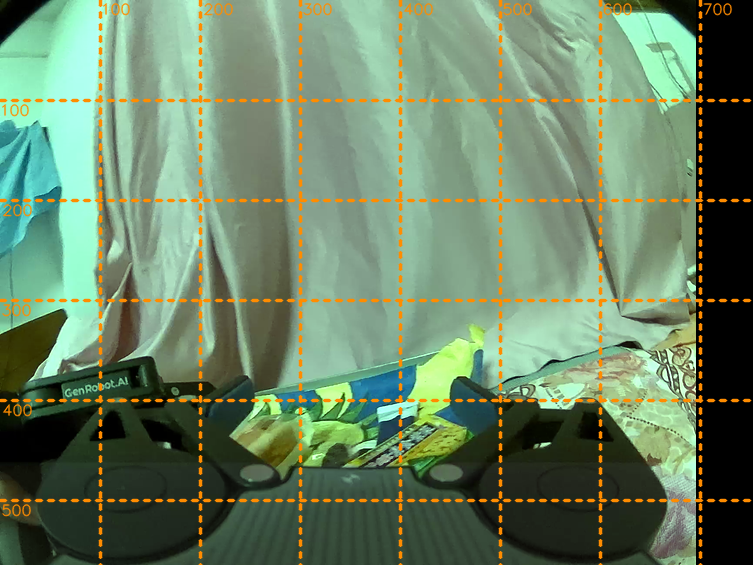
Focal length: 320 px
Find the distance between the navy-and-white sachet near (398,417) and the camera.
29.8 centimeters
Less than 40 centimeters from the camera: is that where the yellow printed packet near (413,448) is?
yep
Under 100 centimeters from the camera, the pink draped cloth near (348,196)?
yep
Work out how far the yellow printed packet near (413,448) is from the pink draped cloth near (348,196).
36.0 centimeters
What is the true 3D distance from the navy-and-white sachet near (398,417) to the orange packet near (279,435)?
11.6 centimeters
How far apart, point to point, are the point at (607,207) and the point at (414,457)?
42.2 centimeters
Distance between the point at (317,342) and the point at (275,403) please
12.6 centimeters
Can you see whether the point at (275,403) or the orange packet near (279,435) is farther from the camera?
the point at (275,403)
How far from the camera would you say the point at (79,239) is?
89.1 centimeters
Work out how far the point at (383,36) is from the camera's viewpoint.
32.4 centimeters
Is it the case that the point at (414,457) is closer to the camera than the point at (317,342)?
yep
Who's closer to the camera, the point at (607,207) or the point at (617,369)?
the point at (617,369)
